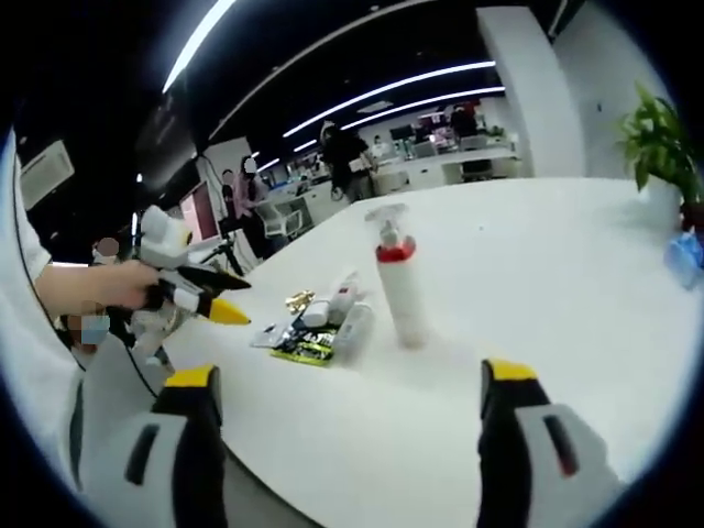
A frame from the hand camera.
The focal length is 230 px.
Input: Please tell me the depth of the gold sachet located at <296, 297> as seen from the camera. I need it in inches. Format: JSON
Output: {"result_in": 18.7}
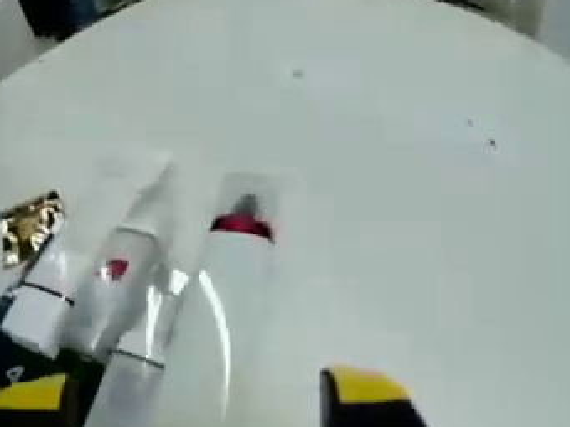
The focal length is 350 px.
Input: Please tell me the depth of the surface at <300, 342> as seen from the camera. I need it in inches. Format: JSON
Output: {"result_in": 7.5}
